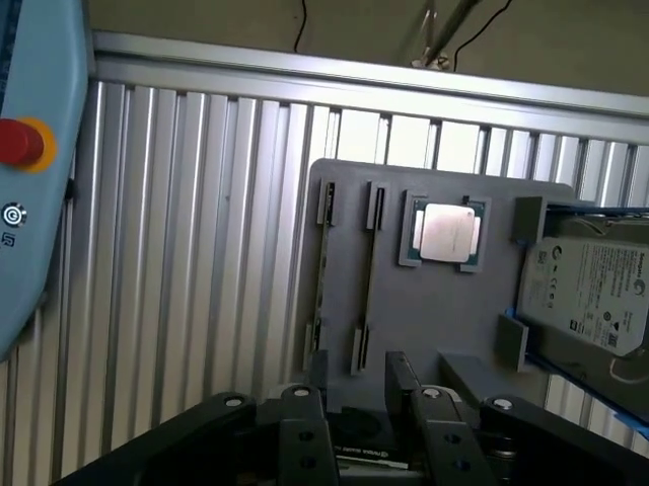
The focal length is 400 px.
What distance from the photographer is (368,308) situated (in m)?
0.307

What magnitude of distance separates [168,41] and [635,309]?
0.351 m

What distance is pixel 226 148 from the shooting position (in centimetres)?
31.7

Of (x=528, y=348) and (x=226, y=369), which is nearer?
(x=528, y=348)

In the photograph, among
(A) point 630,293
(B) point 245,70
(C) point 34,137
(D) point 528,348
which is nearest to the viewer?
(A) point 630,293

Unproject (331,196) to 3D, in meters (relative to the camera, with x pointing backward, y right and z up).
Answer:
(-0.290, 0.005, 0.037)

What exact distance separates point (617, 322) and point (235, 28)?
119.5 cm

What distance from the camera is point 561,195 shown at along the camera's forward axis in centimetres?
31.2

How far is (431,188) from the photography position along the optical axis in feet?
1.013

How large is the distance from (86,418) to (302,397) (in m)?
0.309

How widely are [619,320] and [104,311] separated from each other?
0.353 metres

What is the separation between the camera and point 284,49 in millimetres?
1126

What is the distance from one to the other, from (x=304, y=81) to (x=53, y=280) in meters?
0.257

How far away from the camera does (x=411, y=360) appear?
1.048 ft

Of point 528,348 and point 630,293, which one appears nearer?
point 630,293

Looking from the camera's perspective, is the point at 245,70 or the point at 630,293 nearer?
the point at 630,293

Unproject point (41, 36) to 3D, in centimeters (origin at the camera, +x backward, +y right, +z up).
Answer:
(-26.2, -18.7, 14.0)

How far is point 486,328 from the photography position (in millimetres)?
318

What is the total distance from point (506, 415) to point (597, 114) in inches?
12.56

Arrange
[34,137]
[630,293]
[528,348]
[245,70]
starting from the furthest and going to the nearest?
1. [245,70]
2. [528,348]
3. [34,137]
4. [630,293]

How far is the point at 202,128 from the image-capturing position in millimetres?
313

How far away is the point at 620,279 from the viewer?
212 mm

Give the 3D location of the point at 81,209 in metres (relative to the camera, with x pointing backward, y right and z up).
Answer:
(-0.315, -0.193, 0.031)
